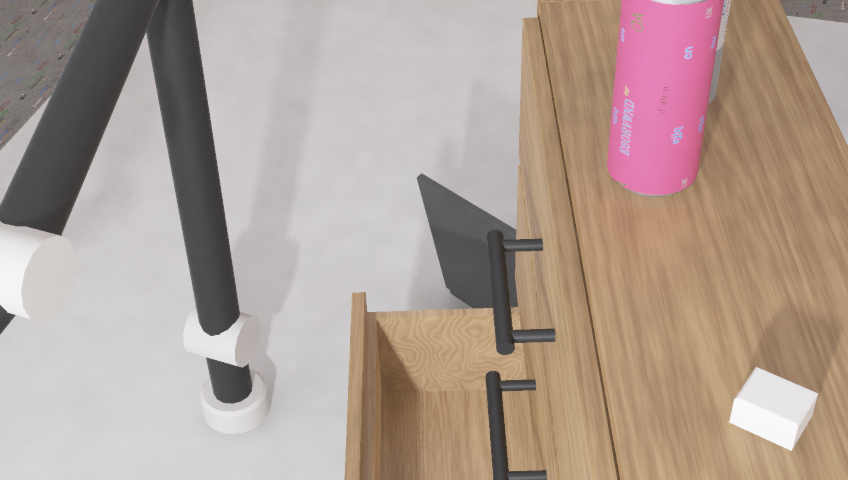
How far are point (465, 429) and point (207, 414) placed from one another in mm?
322

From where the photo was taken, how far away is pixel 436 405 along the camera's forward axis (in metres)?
1.112

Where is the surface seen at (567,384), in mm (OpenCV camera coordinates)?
(78, 79, 660)

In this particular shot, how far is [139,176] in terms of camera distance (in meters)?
1.621

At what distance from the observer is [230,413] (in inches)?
49.51

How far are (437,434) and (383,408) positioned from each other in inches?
2.31

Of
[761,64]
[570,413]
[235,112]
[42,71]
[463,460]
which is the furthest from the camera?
[42,71]

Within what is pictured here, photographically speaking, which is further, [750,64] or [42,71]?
[42,71]

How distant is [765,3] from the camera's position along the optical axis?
33.97 inches

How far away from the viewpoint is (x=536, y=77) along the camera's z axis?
0.817m

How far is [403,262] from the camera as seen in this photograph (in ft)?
4.846

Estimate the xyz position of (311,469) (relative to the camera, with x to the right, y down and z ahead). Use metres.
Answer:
(-0.115, 0.236, 1.242)

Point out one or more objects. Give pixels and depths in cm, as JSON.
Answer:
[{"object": "block", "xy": [773, 408], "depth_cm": 55.6}]

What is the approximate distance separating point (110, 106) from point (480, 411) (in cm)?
45.6

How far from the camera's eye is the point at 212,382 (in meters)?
1.258

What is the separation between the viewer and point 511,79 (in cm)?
177.2

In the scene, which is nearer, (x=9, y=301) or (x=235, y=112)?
(x=9, y=301)

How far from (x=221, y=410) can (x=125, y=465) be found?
0.113 meters
